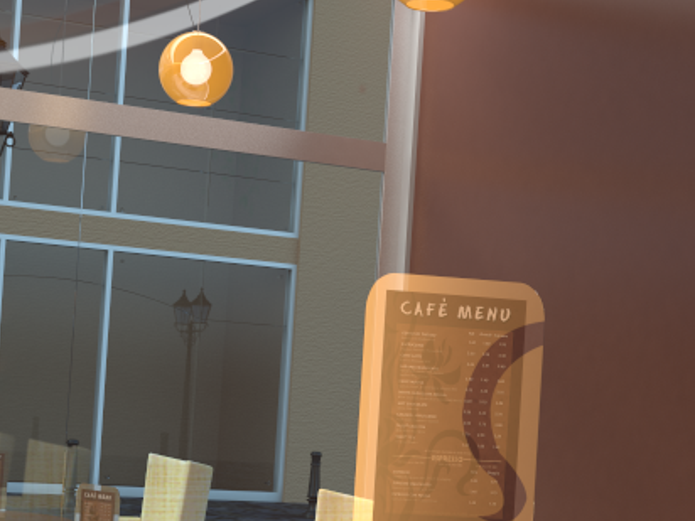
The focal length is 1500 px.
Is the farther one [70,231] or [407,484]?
[70,231]

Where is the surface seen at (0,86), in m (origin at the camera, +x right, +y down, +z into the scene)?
(-1.53, -0.77, 6.59)

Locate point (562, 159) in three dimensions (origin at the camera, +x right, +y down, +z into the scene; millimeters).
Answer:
(889, -416, 6382)

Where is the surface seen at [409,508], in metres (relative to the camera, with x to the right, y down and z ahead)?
(0.08, 0.34, 2.05)

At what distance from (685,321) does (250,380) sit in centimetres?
230

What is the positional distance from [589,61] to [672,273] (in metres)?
1.09

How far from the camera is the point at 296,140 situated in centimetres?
725

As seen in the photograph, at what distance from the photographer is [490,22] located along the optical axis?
7.01 meters

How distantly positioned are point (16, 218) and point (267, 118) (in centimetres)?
134

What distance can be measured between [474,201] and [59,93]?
1.95 m

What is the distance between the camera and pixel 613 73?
6130 millimetres

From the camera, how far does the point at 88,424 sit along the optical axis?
21.9 ft

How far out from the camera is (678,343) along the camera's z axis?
5.56 metres

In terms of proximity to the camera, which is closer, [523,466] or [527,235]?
[523,466]

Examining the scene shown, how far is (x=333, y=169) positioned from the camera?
7349mm

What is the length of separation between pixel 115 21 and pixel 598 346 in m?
2.64

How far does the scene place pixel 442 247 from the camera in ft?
23.5

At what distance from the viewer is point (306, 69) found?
288 inches

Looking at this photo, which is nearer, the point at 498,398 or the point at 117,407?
the point at 498,398

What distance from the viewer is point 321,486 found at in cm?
722

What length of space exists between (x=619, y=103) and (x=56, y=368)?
8.76 ft
